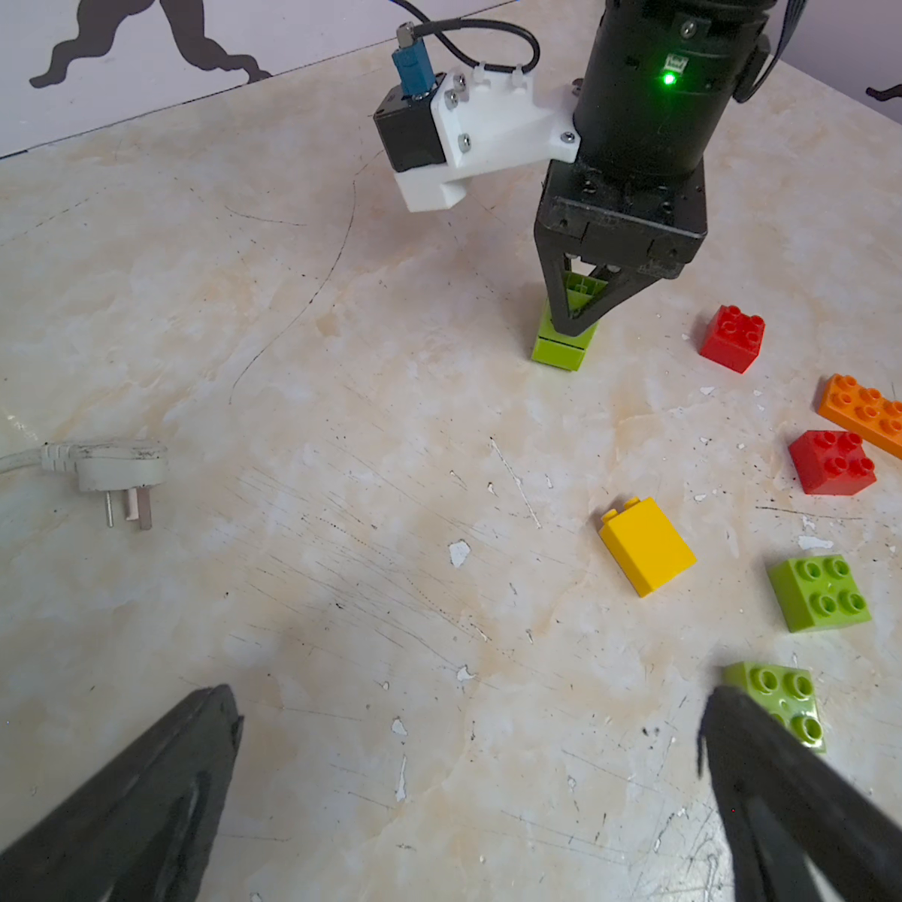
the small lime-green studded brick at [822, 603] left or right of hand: right
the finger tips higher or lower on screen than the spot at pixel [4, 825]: higher
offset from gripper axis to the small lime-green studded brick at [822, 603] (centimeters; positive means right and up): [17.9, -9.4]
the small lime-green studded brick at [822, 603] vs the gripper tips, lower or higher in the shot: higher
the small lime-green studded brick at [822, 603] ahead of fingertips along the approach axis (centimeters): 12.2
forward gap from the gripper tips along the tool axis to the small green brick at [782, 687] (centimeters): 9.3
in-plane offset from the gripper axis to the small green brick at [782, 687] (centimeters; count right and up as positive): [14.8, -11.3]
